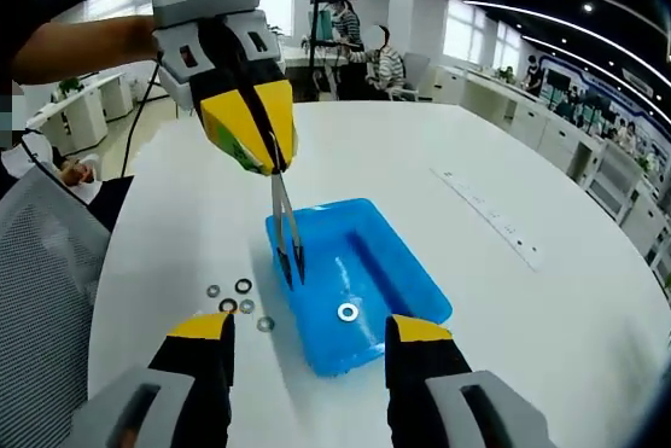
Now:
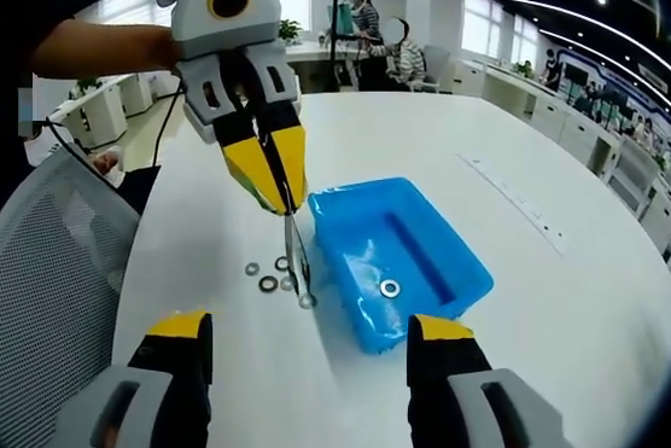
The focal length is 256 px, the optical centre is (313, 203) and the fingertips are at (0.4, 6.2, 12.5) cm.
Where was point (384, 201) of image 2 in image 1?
[346, 223]
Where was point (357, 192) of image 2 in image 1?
[321, 214]
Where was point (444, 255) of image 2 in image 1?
[404, 279]
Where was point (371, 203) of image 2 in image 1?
[333, 225]
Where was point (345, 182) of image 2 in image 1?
[309, 204]
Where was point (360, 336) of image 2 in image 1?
[315, 360]
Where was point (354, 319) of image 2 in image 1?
[309, 343]
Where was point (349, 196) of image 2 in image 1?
[313, 218]
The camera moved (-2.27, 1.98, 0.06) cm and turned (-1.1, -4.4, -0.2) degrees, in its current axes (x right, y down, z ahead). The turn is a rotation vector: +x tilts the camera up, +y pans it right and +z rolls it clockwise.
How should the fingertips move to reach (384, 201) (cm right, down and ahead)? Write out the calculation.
Same point in image 1: (346, 223)
Lens distortion: too large to triangulate
Estimated depth ≈ 29.8 cm
Right of the camera ≈ 8.5 cm
Down from the camera ≈ -0.3 cm
From the fingertips = (right, down, depth) − fingertips = (8.5, -0.3, 29.8) − (0.4, 6.2, 12.5) = (8.1, -6.5, 17.3) cm
Between the fingers? no
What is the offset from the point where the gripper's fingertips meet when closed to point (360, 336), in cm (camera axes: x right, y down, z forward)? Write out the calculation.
Same point in image 1: (315, 360)
Lens distortion: too large to triangulate
Estimated depth ≈ 18.4 cm
Right of the camera ≈ 3.8 cm
Down from the camera ≈ 10.7 cm
From the fingertips = (right, down, depth) − fingertips = (3.8, 10.7, 18.4) − (0.4, 6.2, 12.5) = (3.4, 4.5, 5.9) cm
Between the fingers? no
